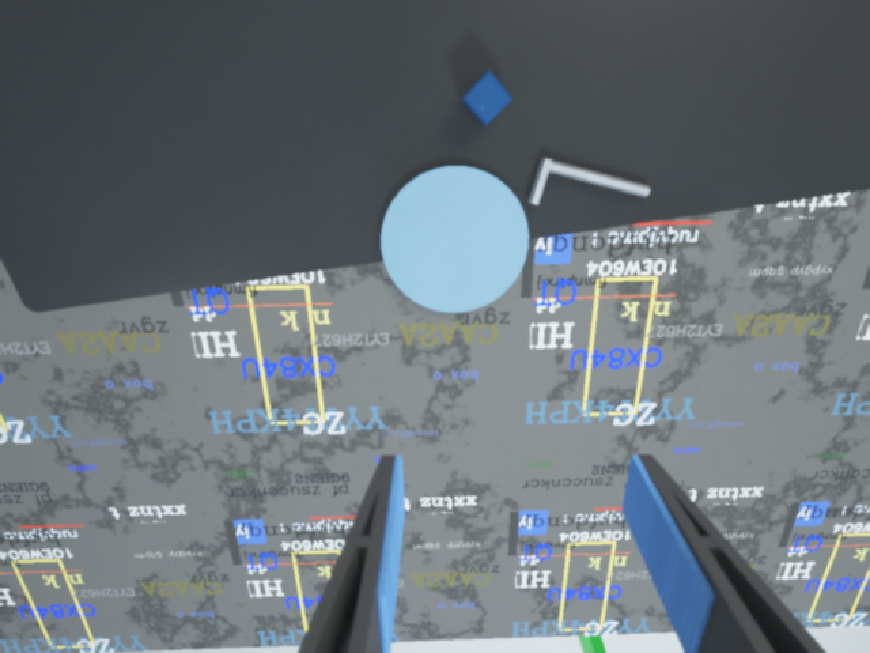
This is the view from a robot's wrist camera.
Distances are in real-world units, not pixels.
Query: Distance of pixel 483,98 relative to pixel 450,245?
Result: 3.5 inches
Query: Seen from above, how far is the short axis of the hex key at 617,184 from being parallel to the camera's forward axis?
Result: 14°
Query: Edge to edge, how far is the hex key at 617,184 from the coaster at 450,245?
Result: 0.2 inches
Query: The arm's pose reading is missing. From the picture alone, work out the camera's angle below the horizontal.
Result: 68°
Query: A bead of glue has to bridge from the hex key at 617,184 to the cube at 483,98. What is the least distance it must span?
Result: 1.5 inches
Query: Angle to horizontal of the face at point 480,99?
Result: 1°
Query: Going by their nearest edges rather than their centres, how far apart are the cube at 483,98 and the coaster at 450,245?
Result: 1.0 inches
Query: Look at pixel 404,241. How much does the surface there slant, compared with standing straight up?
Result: 90°
